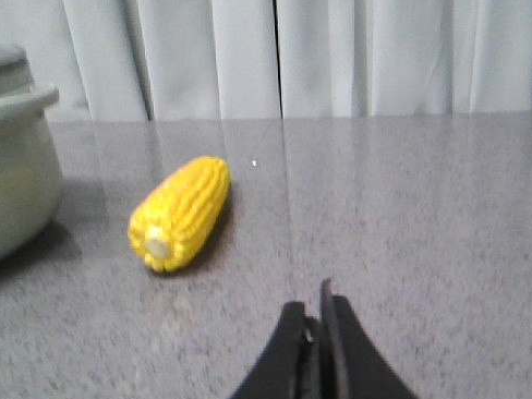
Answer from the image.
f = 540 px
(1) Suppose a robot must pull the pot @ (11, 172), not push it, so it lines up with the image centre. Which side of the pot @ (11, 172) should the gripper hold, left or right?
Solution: Right.
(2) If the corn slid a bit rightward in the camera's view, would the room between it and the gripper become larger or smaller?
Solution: Smaller.
